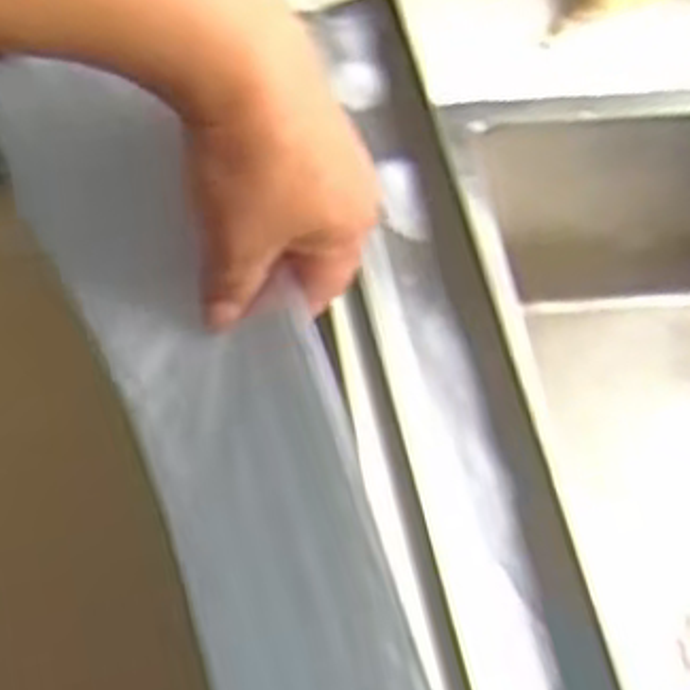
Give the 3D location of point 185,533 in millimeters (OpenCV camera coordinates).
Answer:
(-64, 76, 542)

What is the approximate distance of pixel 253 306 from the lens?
519 millimetres

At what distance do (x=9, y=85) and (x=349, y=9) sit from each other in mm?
359

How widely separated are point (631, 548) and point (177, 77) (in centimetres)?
61.2

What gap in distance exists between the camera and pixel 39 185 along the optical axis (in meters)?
0.541

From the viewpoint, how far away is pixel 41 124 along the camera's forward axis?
535mm

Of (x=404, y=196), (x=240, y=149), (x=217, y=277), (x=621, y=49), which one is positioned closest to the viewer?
(x=240, y=149)

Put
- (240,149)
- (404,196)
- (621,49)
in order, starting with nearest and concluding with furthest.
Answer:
(240,149)
(404,196)
(621,49)

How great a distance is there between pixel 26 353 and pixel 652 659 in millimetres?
958

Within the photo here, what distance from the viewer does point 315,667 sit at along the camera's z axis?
1.618 ft

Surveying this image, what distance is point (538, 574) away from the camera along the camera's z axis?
2.209 ft

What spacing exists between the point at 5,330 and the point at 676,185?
958 mm

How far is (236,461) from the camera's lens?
20.76 inches

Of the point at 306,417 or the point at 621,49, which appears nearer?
the point at 306,417

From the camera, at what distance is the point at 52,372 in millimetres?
1623

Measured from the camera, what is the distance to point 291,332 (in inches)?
20.12

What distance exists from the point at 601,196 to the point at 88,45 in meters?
0.569

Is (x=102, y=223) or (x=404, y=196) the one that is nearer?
(x=102, y=223)

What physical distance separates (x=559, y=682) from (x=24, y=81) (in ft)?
1.206

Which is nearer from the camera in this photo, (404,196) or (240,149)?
(240,149)

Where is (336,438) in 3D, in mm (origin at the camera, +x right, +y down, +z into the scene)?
(-3, 34, 495)

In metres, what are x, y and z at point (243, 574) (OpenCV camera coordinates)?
(-0.040, 0.089, 0.523)

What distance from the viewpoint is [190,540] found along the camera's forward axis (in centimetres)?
54.0
